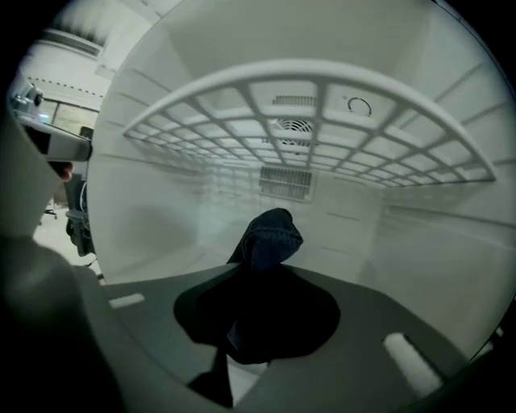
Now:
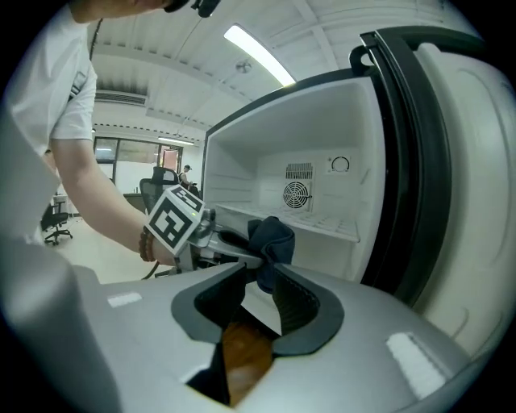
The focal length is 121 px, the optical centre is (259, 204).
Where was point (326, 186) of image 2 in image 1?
[343, 131]
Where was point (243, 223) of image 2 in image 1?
[181, 193]
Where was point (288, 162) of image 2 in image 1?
[276, 94]
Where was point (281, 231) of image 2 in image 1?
moved
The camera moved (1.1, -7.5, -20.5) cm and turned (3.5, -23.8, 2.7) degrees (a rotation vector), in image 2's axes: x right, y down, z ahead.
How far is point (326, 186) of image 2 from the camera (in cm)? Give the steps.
Same point in image 1: (343, 131)
Lens distortion: too large to triangulate
Depth ≈ 30.6 cm
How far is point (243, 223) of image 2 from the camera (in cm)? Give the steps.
Same point in image 1: (181, 193)
Lens distortion: too large to triangulate
Depth ≈ 45.3 cm
